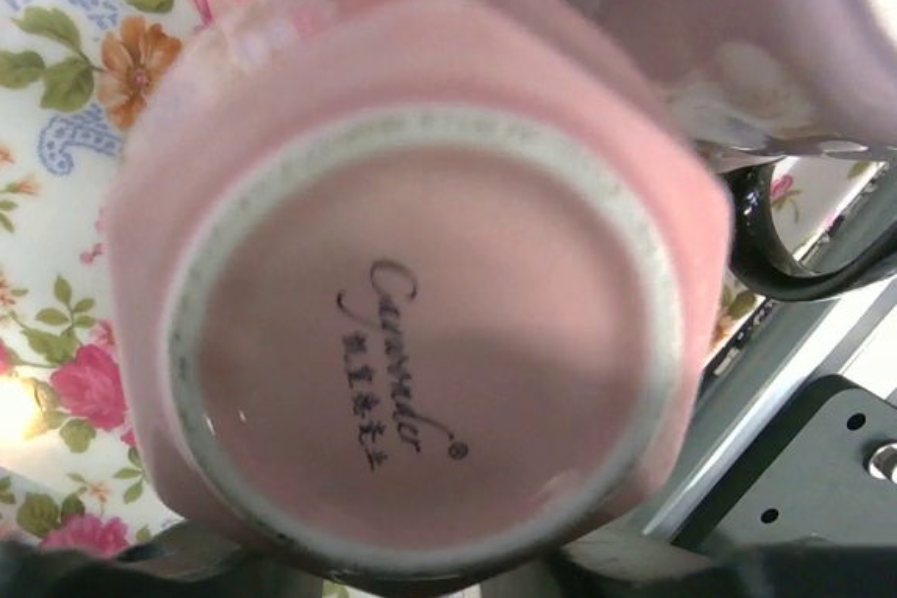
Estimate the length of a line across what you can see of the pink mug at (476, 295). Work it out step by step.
Actual span ≈ 7.4 cm
Endpoints: (116, 295), (718, 295)
Span in pixels = 718 − 116 = 602 px
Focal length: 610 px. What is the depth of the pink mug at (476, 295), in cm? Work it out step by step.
Depth = focal length × actual span / span in pixels = 610 × 7.4 / 602 = 7.5 cm
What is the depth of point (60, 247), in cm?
15.7
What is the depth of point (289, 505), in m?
0.079
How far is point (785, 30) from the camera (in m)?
0.074
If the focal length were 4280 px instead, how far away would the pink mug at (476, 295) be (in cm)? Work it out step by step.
Depth = focal length × actual span / span in pixels = 4280 × 7.4 / 602 = 52.6 cm
